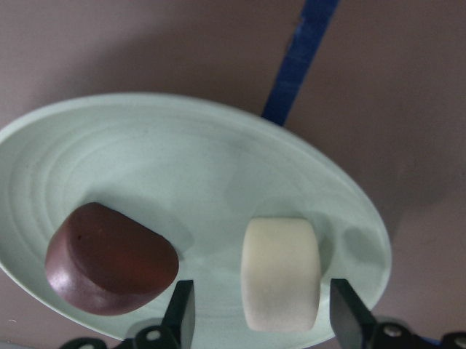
**Question:** From the camera's view, the white bun at (x=280, y=273) is on which side of the brown bun at (x=109, y=259): right or left?
**Answer:** right

**Question:** From the camera's view, does putting your hand on the left side of the white bun at (x=280, y=273) and pushing move the white bun at (x=280, y=273) toward the brown bun at (x=109, y=259)?
**Answer:** no

